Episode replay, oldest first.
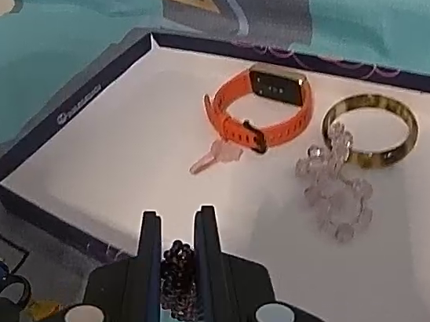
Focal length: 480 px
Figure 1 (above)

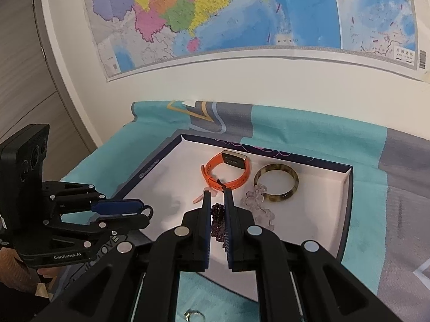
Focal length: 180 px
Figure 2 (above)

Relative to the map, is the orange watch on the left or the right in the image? Right.
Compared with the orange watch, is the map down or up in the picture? Up.
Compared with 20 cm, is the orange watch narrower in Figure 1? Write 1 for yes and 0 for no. 1
